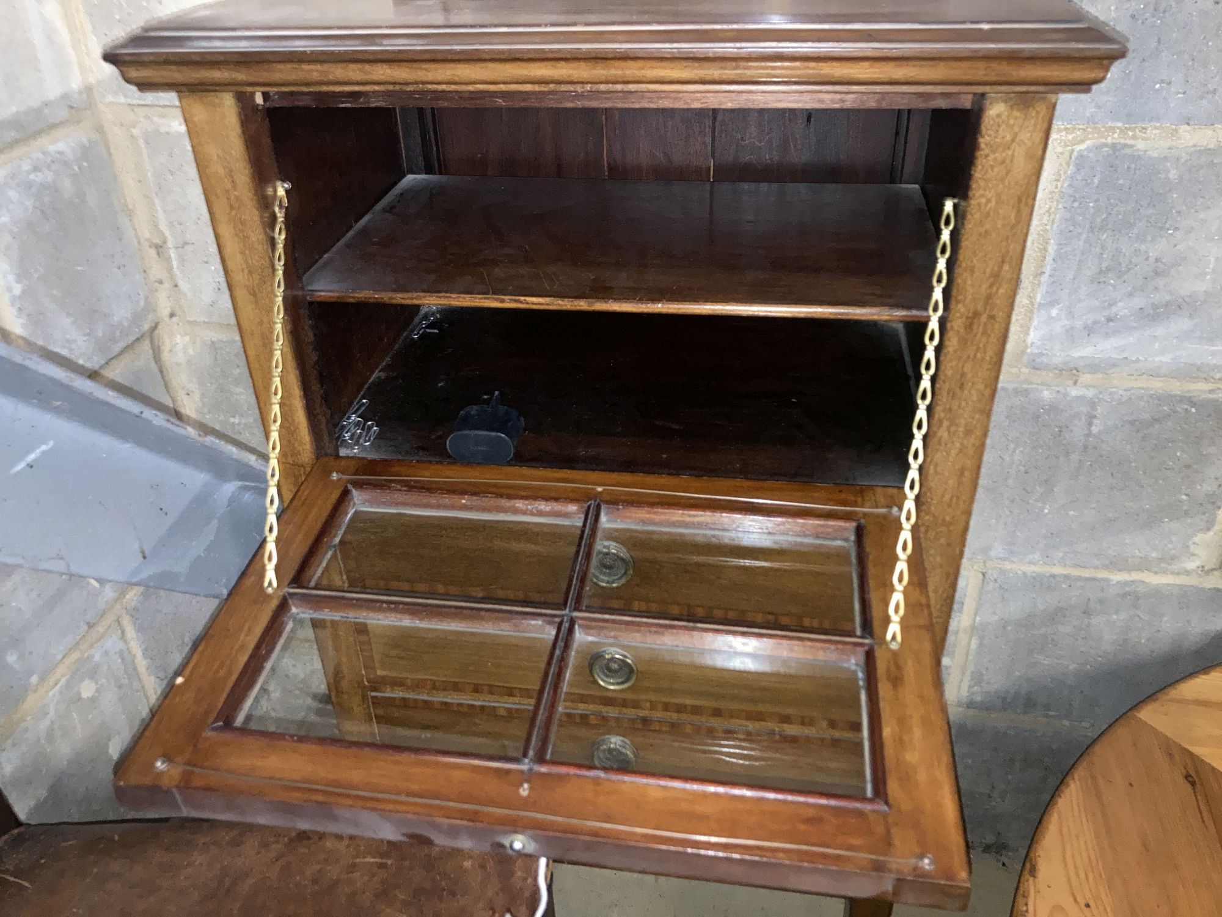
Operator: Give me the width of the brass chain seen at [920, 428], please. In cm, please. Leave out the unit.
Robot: 1.1
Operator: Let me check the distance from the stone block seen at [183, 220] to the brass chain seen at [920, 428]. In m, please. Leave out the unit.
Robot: 0.730
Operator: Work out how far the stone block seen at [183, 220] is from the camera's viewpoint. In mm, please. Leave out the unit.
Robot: 1285
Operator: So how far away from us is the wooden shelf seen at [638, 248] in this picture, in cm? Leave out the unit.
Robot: 110.0
